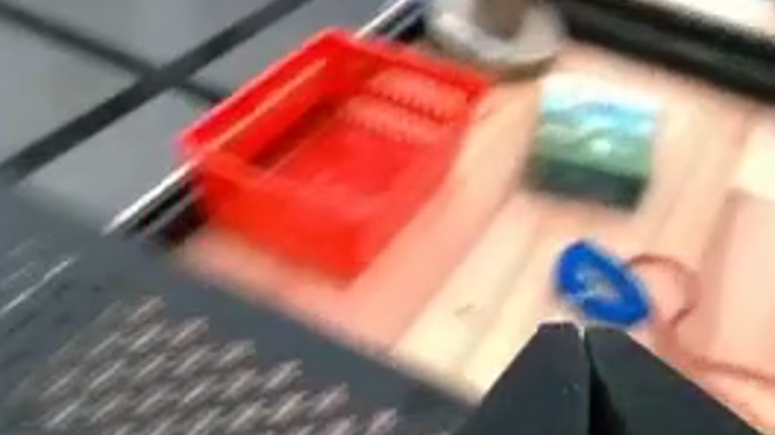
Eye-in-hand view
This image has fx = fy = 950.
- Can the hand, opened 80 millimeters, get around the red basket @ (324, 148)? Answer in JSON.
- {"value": false}
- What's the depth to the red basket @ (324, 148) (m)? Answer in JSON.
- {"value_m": 0.577}
